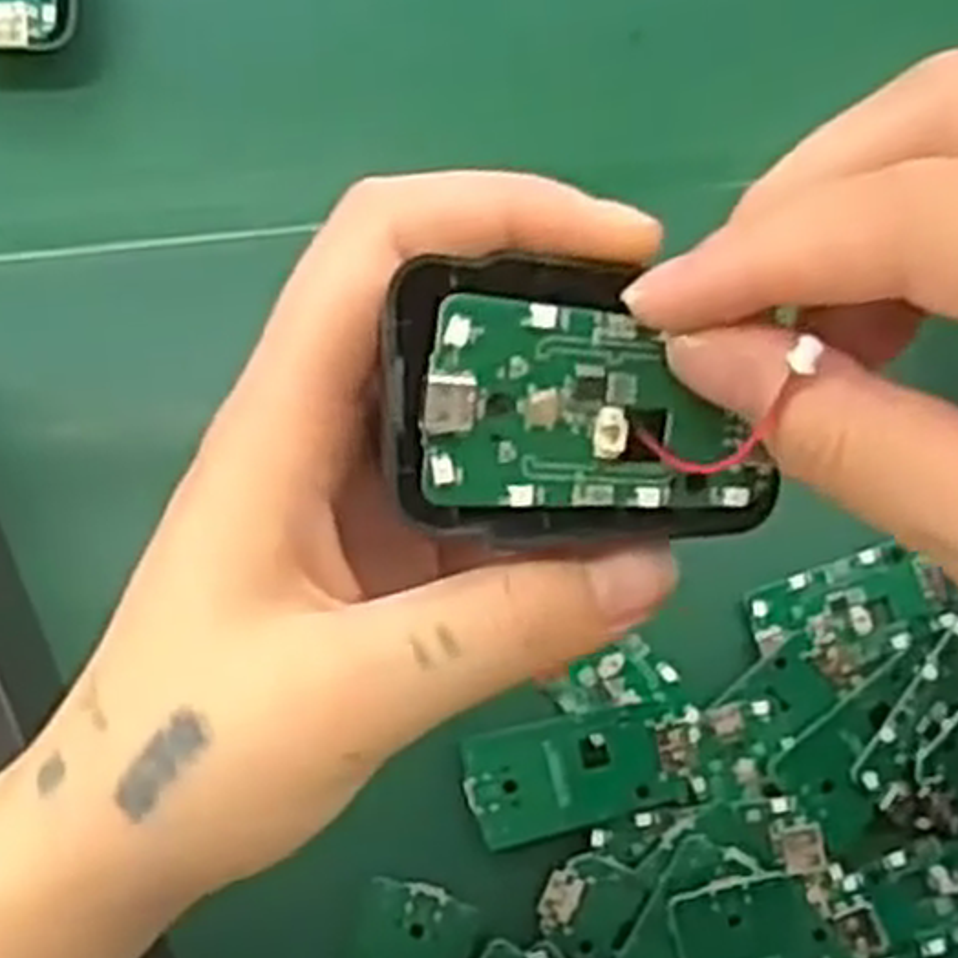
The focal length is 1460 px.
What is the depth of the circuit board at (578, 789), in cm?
40.9
